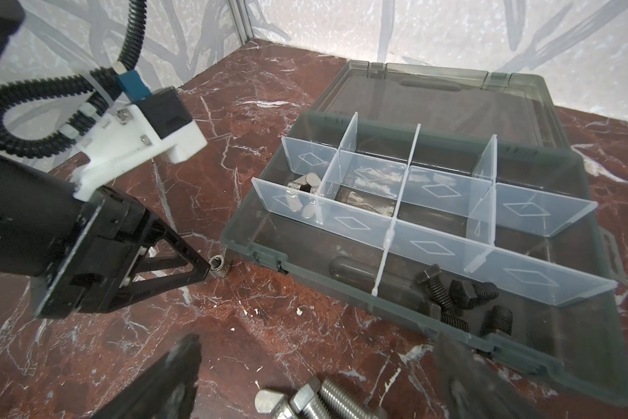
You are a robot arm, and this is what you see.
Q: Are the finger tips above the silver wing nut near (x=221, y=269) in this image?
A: no
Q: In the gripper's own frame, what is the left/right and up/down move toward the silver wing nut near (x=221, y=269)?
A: 3.7 inches to the left; 3.0 inches down
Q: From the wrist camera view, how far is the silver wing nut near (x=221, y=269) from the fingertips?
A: ~7.1 inches
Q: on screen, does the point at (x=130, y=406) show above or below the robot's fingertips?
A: below
